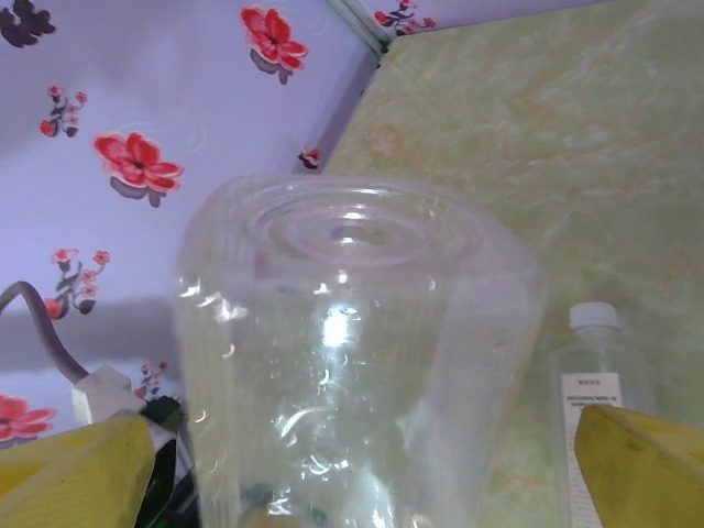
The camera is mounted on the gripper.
(1) Please provide the x, y, z coordinates, in cm, of the white-capped bottle in a frame centered at the closed fingertips of the gripper and aligned with the camera (x right, y up, z backward).
Solution: (15.0, -3.0, -17.2)
